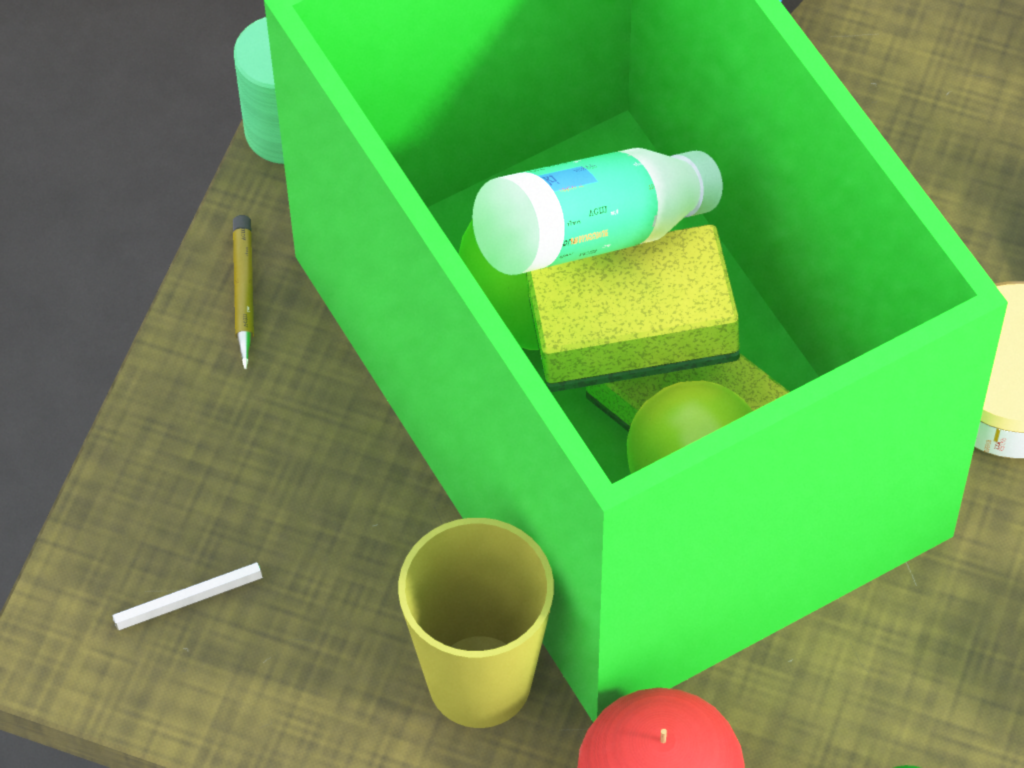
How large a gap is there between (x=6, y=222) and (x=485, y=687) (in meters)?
1.302

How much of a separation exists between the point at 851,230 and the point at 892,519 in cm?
13.8

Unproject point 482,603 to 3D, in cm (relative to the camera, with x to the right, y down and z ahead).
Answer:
(-1.4, 10.3, 155.8)

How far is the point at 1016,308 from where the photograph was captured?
1633 mm

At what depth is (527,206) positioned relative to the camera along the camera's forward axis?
1494 millimetres

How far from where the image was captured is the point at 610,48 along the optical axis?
1673 mm

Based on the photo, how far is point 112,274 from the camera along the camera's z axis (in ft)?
8.836

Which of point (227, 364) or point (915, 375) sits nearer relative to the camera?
point (915, 375)

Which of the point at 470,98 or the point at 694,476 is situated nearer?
the point at 694,476

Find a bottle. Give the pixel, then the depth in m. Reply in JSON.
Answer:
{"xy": [590, 206], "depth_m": 1.512}

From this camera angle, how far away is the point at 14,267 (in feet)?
8.850

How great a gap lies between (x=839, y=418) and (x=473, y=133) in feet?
1.065

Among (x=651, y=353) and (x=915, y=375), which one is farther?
(x=651, y=353)

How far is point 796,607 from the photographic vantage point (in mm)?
1575

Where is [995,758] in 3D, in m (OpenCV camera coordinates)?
(0.225, 0.174, 1.553)

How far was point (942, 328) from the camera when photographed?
141.3 cm

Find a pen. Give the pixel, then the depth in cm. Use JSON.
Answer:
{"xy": [243, 284], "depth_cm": 167.4}

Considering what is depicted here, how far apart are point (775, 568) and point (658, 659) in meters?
0.069

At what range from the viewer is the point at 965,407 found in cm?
148.8
